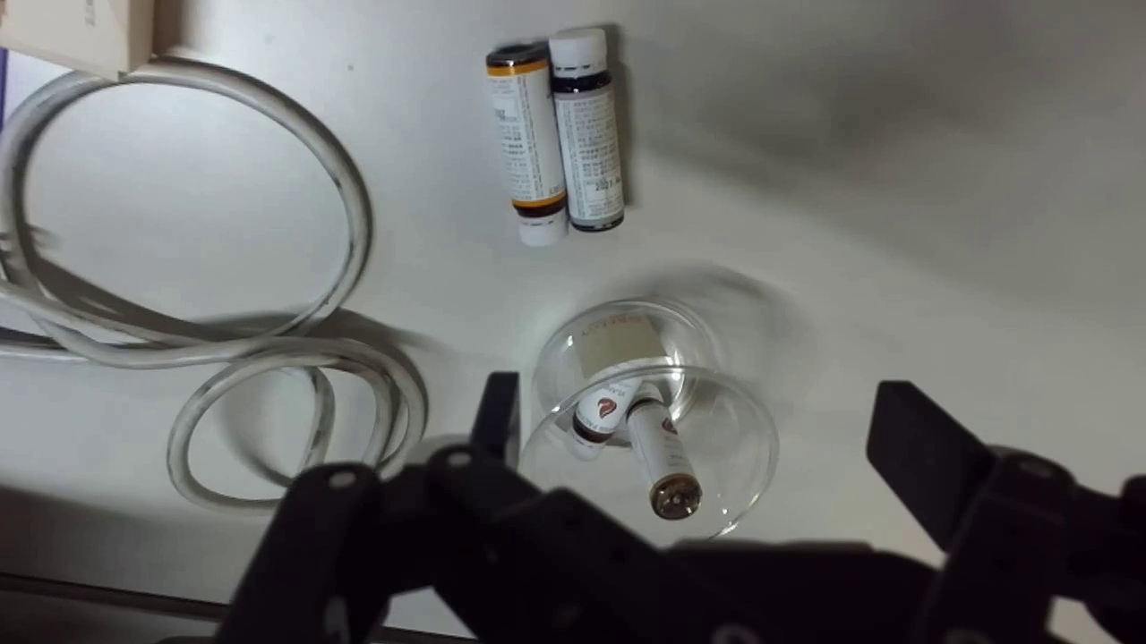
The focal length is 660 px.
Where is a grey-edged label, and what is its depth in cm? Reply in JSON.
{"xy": [587, 148], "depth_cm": 26.4}
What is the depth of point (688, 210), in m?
0.31
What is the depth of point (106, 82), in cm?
24.5
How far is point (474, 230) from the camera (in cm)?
29.9
